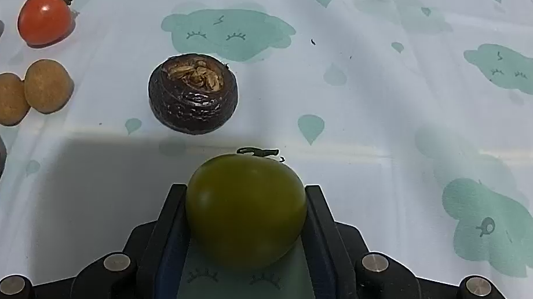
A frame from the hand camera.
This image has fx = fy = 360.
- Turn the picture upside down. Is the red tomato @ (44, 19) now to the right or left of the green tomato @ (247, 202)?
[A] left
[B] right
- [B] right
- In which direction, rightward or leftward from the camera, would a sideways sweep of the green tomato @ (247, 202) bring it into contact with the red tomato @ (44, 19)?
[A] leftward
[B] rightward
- [A] leftward
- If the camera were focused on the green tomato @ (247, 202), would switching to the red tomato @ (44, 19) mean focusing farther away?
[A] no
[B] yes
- [B] yes
